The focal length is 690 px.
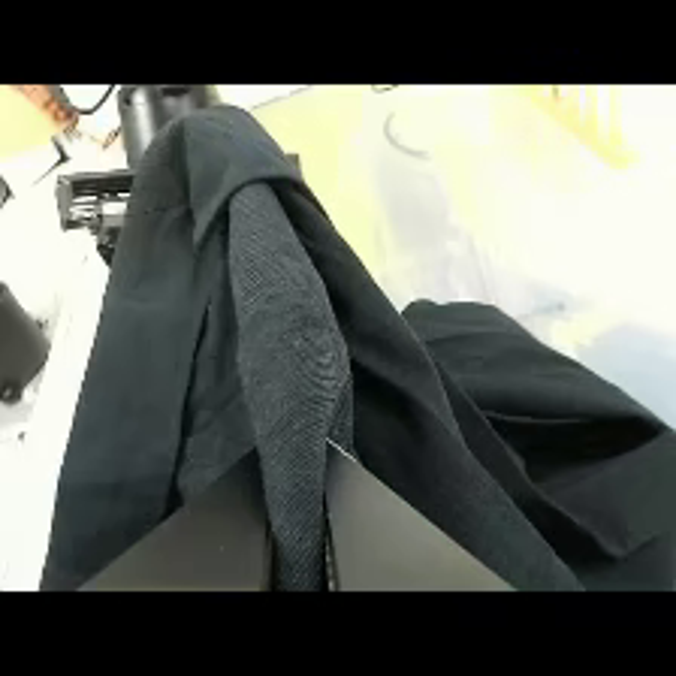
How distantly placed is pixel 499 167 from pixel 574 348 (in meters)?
0.282

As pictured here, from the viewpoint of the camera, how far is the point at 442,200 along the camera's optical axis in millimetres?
668

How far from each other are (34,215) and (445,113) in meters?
0.588

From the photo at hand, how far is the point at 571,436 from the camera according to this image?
377 millimetres

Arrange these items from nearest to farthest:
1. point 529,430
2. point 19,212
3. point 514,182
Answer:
point 529,430, point 514,182, point 19,212

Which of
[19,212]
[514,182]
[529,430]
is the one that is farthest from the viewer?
[19,212]

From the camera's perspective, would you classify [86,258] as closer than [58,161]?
Yes

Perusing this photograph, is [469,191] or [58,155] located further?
[58,155]

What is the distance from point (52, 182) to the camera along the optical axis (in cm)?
107.9

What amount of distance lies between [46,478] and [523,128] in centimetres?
57.4

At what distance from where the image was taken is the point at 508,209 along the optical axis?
2.036ft

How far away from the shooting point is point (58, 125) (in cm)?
109.8

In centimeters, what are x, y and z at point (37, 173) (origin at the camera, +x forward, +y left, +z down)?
(113.7, 41.9, -33.1)

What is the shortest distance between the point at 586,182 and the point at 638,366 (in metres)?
0.239

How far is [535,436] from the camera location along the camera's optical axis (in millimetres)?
381

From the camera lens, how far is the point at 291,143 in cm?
89.2

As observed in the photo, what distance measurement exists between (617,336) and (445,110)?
45.1 centimetres

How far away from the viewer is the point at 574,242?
55.3 centimetres

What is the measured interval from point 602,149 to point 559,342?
0.265 metres

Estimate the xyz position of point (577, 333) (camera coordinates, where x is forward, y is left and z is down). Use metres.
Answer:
(0.478, -0.196, -0.029)

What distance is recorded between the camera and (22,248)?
927 mm

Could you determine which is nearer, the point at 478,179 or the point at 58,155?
the point at 478,179

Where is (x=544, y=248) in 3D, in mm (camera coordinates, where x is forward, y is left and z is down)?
(561, -203, -102)
